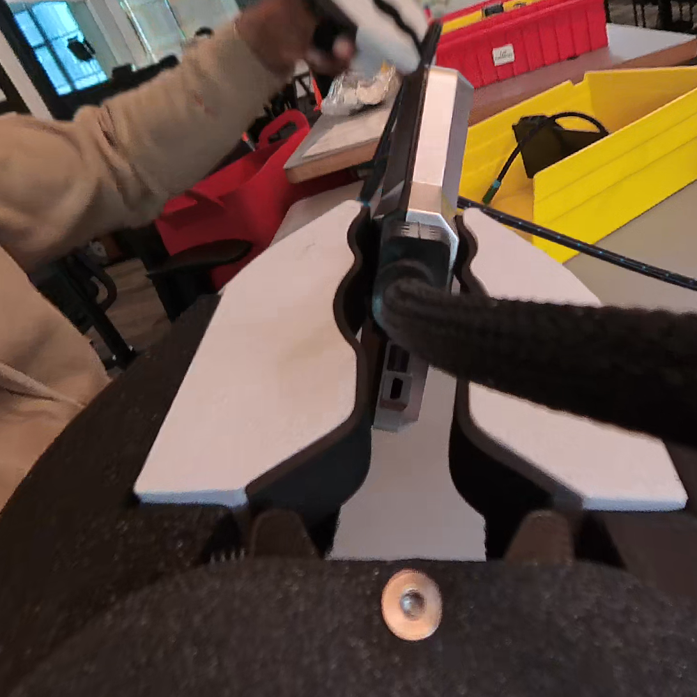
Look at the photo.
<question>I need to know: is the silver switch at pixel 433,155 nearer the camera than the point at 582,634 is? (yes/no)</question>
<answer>No.</answer>
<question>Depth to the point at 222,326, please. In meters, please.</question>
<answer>Approximately 0.092 metres.</answer>
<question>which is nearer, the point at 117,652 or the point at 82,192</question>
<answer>The point at 117,652.</answer>
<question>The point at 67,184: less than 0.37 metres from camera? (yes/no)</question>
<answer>No.</answer>
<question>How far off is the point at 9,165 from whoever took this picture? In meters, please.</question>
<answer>Approximately 0.476 metres.</answer>
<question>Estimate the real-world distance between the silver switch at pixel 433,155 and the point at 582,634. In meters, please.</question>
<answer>Approximately 0.091 metres.</answer>
